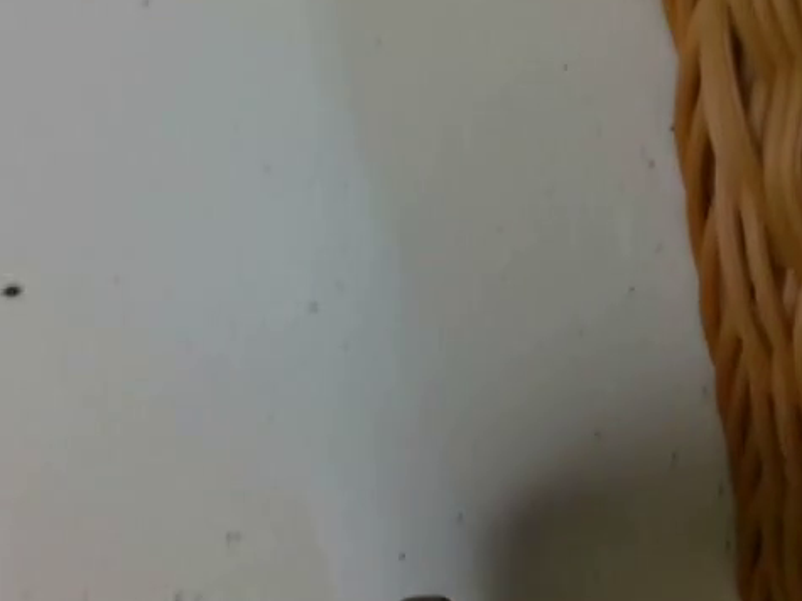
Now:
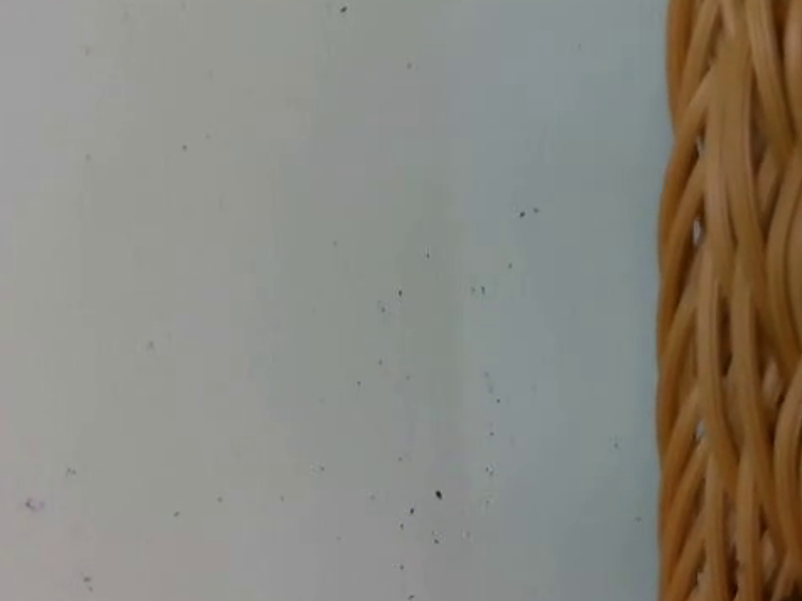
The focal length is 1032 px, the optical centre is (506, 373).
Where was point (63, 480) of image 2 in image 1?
[228, 548]
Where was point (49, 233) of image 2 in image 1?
[102, 153]
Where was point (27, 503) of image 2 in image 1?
[183, 598]
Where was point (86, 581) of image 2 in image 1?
out of view
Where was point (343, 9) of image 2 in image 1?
out of view
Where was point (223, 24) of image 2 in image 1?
out of view
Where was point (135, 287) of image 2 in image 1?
[266, 215]
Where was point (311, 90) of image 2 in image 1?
out of view
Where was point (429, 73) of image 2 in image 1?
out of view
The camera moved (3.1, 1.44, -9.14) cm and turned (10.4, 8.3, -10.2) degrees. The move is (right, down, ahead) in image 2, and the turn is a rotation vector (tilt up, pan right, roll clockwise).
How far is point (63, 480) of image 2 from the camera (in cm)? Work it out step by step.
In image 1: (228, 548)
Lens distortion: small
Without the rotation = (228, 548) rotated by (-10.4, -8.3, 10.2) degrees = (-5, 691)
Shift in y = 691 - 480 = 211 px
Pixels from centre = 691 - 373 = 318 px
Depth = (focal length · move down - pixels from centre · move ahead) / shift = (1032 · 1.44 - 318 · (-9.14)) / 211 = (1486.08 - (-2906.52)) / 211 = 4392.6 / 211 = 20.8 cm
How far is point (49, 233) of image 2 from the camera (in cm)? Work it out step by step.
In image 1: (102, 153)
Lens distortion: small
Without the rotation = (102, 153) rotated by (-10.4, -8.3, 10.2) degrees = (-35, 251)
Shift in x = -35 - 49 = -84 px
Pixels from centre = -35 - 506 = -541 px
Depth = (focal length · move right - pixels from centre · move ahead) / shift = (1032 · 3.1 - (-541) · (-9.14)) / (-84) = (3199.2 - 4944.74) / (-84) = -1745.54 / (-84) = 20.8 cm
